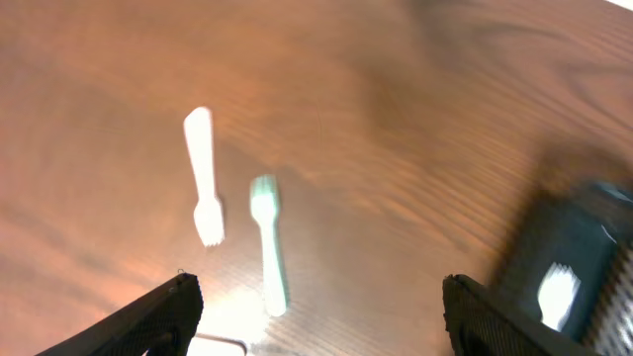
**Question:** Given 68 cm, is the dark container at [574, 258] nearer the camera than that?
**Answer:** Yes.

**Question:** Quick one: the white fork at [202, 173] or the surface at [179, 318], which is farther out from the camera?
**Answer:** The white fork at [202, 173].

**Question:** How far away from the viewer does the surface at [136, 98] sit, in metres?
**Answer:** Approximately 0.396 m.

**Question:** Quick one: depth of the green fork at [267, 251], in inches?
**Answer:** Approximately 14.7 in.

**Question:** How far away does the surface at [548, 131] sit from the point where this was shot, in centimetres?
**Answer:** Approximately 37.9 cm.

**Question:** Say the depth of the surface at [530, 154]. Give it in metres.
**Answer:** Approximately 0.377 m.

